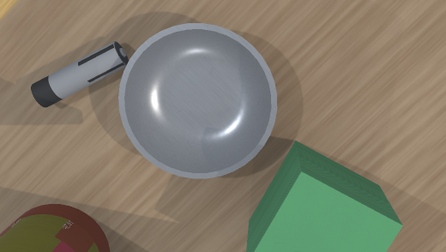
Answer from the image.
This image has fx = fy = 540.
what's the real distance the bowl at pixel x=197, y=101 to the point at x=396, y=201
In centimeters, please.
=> About 12.4 cm
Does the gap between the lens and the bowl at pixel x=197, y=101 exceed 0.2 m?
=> Yes
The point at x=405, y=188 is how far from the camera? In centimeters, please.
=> About 29.7 cm
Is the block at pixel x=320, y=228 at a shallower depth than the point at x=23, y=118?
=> Yes
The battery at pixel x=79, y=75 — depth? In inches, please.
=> About 11.1 in
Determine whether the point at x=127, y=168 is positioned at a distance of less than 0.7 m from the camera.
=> Yes
